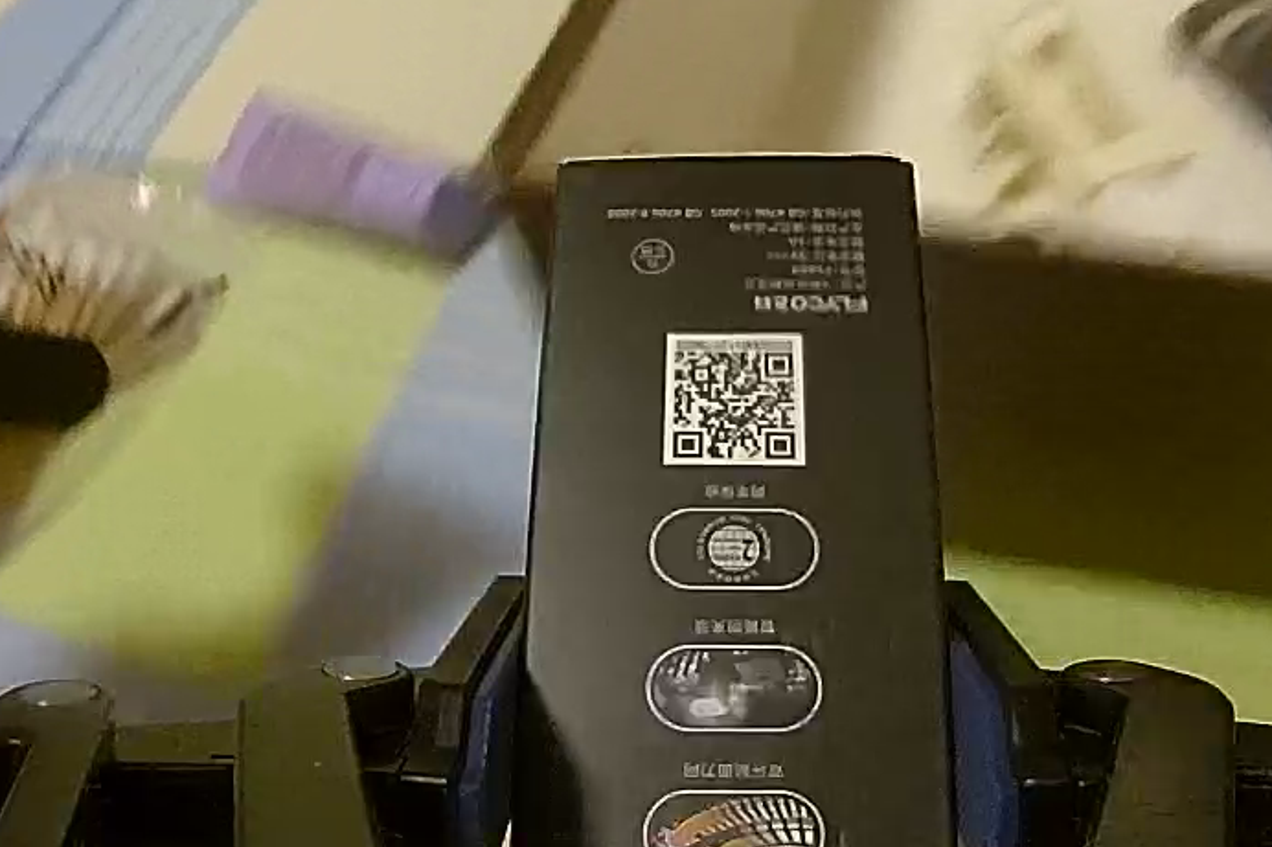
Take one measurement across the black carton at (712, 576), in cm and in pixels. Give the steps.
Physical size ≈ 3.9 cm
Edges: (530, 576), (940, 576)
Size in pixels = 940 - 530 = 410 px
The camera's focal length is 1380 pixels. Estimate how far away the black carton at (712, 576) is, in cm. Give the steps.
Distance = focal length * physical size / size in pixels = 1380 * 3.9 / 410 = 13.1 cm
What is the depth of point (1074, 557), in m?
0.309
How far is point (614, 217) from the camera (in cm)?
15.2
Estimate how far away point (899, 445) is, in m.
0.135
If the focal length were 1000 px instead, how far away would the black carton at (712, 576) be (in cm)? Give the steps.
Distance = focal length * physical size / size in pixels = 1000 * 3.9 / 410 = 9.5 cm
